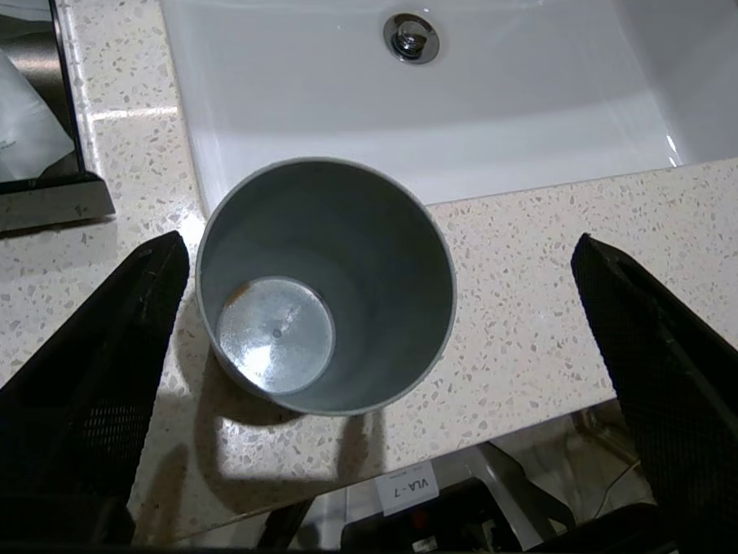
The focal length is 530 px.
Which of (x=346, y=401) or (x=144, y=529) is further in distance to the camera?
(x=144, y=529)

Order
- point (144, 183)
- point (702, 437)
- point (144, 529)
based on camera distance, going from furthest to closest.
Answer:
point (144, 183)
point (144, 529)
point (702, 437)

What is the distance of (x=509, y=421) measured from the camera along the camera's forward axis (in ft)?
0.932

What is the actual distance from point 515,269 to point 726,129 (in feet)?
1.071

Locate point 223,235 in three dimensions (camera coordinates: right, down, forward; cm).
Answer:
(-5.0, -1.4, 17.9)

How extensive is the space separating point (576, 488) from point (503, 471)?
39.0 centimetres

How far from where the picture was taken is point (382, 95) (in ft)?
1.591

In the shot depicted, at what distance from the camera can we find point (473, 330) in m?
0.291

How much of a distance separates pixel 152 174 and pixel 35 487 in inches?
8.51

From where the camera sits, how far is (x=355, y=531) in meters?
0.846

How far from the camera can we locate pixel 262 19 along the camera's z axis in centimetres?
45.3

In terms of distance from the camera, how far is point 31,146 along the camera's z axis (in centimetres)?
21.5

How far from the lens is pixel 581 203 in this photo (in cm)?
33.5

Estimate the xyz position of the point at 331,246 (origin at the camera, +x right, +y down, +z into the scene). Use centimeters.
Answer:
(-1.6, -1.3, 22.4)

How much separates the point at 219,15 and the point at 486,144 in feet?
0.849

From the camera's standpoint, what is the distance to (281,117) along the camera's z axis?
0.438 m
